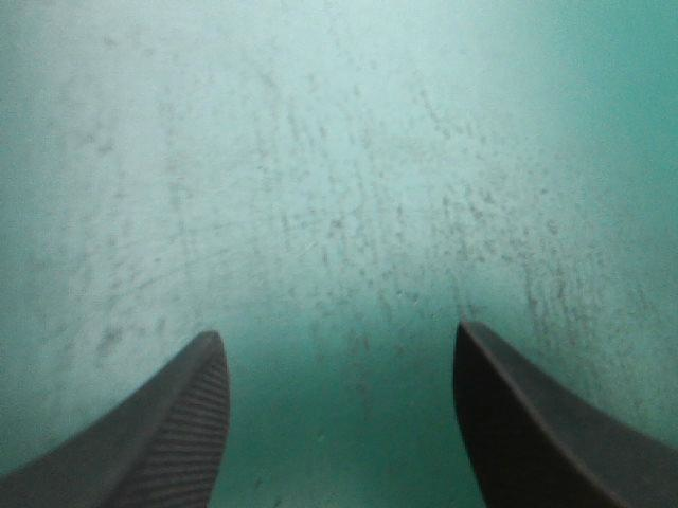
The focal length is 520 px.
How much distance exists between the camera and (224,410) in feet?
0.37

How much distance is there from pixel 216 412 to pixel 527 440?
0.06 meters

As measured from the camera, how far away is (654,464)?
65 millimetres

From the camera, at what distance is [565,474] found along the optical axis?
0.220 feet

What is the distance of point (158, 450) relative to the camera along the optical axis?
7.8 centimetres

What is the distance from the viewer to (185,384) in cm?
9.1

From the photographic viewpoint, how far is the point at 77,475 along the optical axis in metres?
0.07

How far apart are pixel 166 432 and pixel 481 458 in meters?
0.06

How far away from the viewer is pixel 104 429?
7.9cm

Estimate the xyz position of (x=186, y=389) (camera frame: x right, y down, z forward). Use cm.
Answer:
(-2.6, 2.8, 9.1)

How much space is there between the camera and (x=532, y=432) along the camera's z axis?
7.8cm

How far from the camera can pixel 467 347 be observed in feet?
0.35

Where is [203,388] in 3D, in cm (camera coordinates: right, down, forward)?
(-2.5, 3.1, 10.0)

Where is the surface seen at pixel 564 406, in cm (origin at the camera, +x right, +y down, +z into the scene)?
(3.5, 2.8, 8.2)
